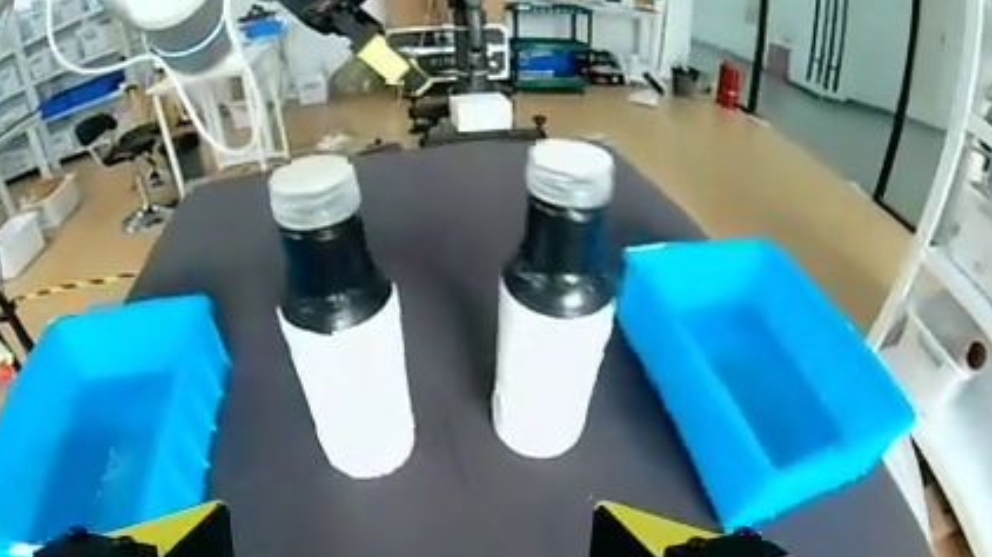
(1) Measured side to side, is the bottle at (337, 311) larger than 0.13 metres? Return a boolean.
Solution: false
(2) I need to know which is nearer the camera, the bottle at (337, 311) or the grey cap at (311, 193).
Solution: the grey cap
